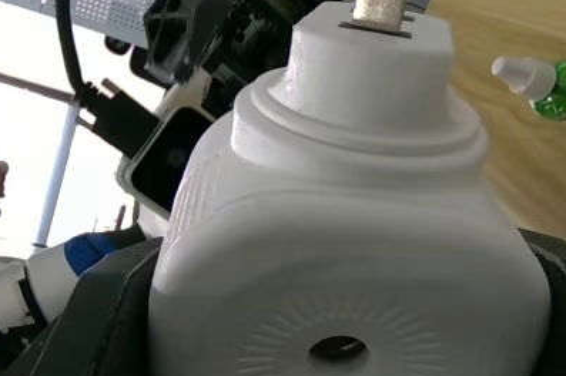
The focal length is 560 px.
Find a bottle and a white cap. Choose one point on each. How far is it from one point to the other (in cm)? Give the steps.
Bottle: pixel (563, 91), depth ~ 39.0 cm
White cap: pixel (529, 77), depth ~ 38.9 cm
Difference in the image plane ~ 2.7 cm
Depth difference = 39.0 - 38.9 = 0.1 cm
Total distance = sqrt(difference in the image plane**2 + depth difference**2) = sqrt(2.7**2 + 0.1**2) = 2.7 cm
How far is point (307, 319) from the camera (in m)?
0.075
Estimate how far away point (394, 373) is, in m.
0.081
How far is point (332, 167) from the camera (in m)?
0.071
